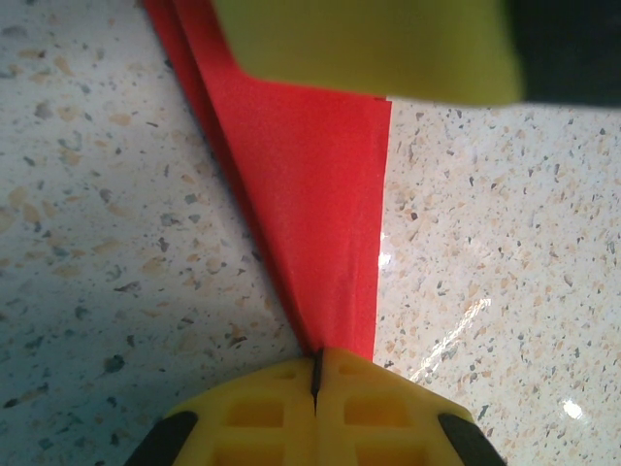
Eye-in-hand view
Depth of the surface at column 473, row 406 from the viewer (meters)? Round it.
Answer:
About 0.12 meters.
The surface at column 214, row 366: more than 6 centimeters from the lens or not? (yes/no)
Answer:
Yes.
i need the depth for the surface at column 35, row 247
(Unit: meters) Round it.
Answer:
About 0.07 meters.
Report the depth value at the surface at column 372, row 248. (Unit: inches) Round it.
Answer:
About 4 inches.
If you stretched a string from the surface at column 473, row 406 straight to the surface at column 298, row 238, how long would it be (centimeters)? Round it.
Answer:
About 8 centimeters.
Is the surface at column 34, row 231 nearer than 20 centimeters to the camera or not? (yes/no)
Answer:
Yes.
